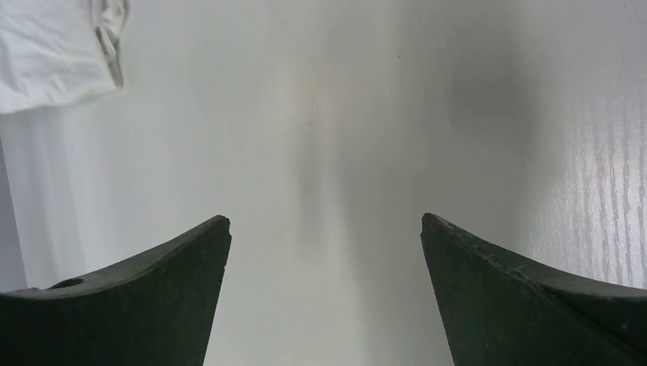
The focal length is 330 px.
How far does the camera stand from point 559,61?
15.4 centimetres

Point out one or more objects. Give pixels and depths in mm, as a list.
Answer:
- white t-shirt (46, 53): 363 mm

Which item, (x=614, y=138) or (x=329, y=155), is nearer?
(x=614, y=138)

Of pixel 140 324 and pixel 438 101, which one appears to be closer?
pixel 140 324

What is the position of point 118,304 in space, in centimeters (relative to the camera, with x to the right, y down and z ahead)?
(-4.5, 2.6, 7.0)

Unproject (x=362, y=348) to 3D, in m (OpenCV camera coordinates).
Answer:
(0.025, 0.116, 0.231)

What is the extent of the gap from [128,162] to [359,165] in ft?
0.956

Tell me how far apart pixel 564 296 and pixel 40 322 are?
91 mm

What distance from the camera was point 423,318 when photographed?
204 mm

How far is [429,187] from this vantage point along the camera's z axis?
0.194m

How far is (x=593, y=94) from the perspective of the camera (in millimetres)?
149

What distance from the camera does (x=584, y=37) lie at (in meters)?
0.148

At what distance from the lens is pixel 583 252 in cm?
15.7

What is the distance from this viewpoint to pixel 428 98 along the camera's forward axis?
188 mm

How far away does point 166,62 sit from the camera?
313 mm

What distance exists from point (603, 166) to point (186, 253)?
0.180 meters

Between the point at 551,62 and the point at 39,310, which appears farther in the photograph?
the point at 551,62

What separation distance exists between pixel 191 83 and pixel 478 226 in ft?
0.865
